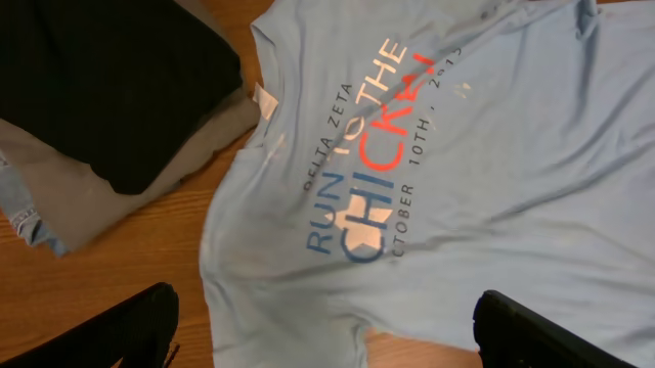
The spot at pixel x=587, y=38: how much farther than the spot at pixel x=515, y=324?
Roughly 35.4 centimetres.

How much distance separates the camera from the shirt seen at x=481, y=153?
Roughly 43.2 centimetres.

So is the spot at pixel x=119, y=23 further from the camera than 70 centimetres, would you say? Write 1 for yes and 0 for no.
0

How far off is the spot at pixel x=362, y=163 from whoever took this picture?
Roughly 43.3 centimetres.

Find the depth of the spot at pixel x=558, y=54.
Roughly 43.0 centimetres.

